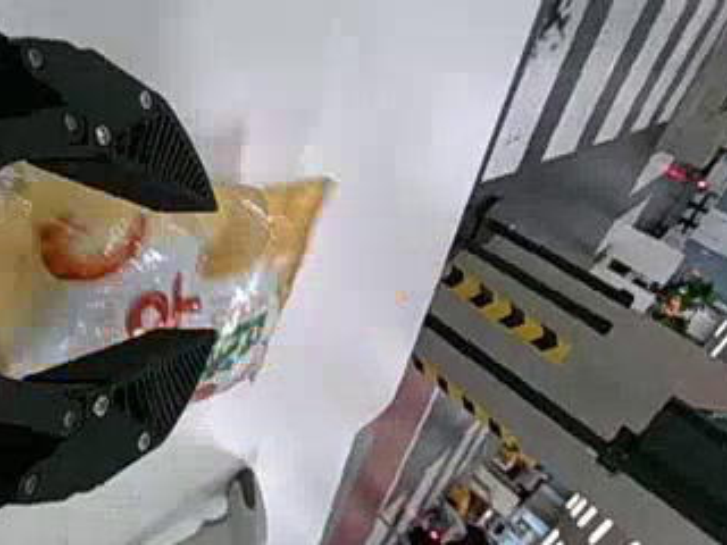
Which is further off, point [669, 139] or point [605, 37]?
point [669, 139]
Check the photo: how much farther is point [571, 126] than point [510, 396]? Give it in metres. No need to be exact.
0.5 m
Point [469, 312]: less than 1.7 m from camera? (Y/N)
N
